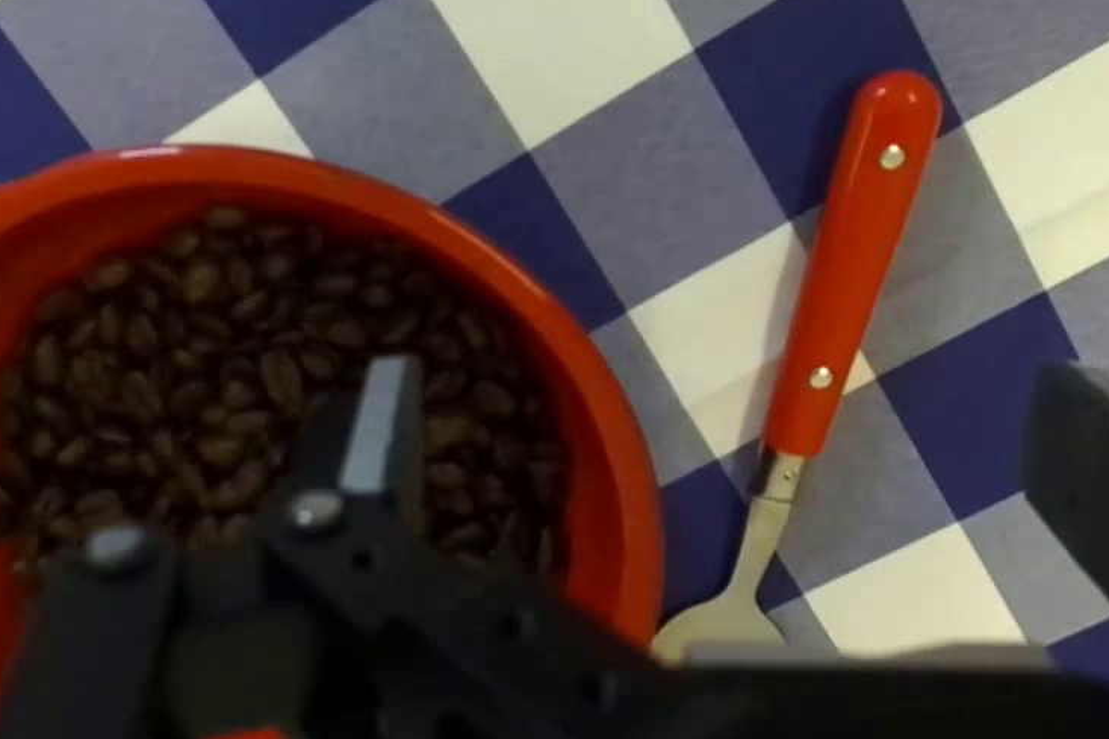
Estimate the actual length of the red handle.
Roughly 8.9 centimeters
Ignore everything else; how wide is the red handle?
Roughly 1.6 centimeters
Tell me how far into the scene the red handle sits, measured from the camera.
Roughly 22.9 centimeters
